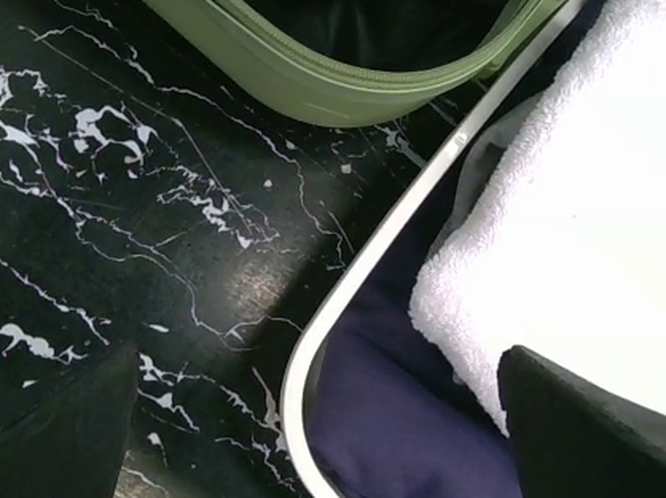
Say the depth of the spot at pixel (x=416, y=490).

0.286 metres

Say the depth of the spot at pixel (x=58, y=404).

0.103 metres

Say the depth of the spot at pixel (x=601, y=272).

0.290 metres

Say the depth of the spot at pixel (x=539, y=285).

0.287 metres

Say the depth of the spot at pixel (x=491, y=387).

0.279 metres

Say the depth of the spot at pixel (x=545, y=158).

0.282 metres

